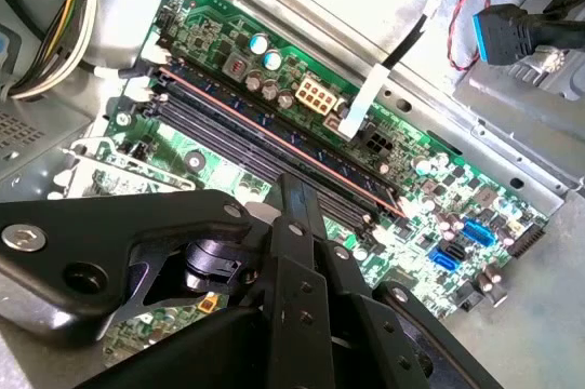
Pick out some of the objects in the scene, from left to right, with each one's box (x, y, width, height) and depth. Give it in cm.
- green motherboard: [104, 295, 123, 71], 30.6 cm
- white cable connector: [338, 64, 51, 75], 20.2 cm

